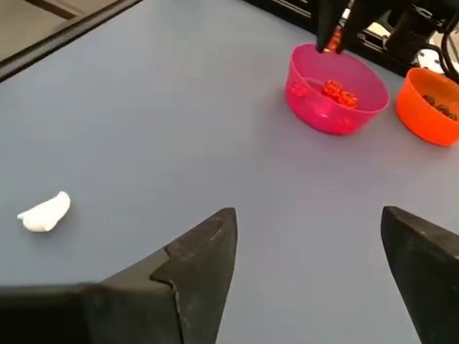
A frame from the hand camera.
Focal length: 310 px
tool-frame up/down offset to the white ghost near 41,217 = 31 millimetres down.
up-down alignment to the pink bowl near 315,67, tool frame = 43 millimetres up.
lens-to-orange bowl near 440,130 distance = 383 millimetres.
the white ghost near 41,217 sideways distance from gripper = 145 millimetres to the left.
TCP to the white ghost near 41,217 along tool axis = 62 millimetres.
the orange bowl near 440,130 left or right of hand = Right.
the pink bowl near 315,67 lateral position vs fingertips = 37 millimetres to the right.
